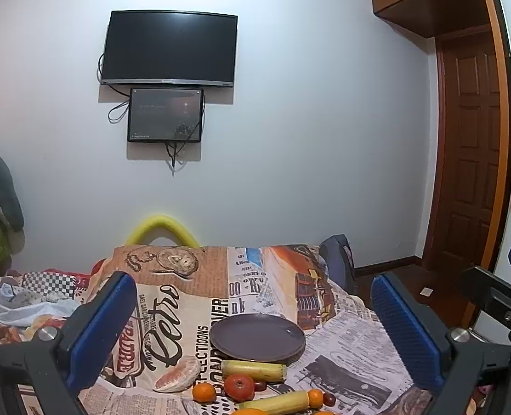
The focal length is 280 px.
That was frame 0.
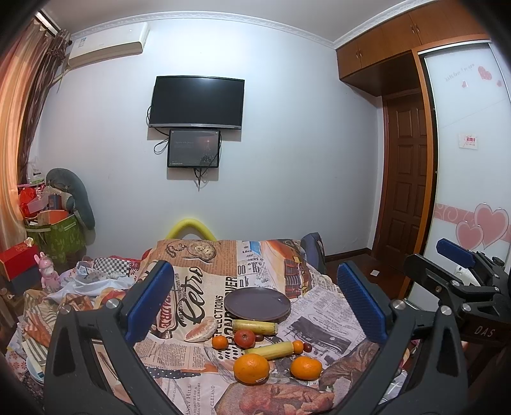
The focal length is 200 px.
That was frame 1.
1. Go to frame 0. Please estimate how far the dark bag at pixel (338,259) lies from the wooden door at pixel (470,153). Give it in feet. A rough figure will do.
4 ft
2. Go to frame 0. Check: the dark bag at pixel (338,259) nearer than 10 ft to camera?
Yep
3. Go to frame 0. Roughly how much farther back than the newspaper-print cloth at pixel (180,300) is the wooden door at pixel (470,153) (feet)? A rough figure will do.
3 ft
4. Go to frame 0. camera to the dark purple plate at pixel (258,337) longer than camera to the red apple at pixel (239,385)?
Yep
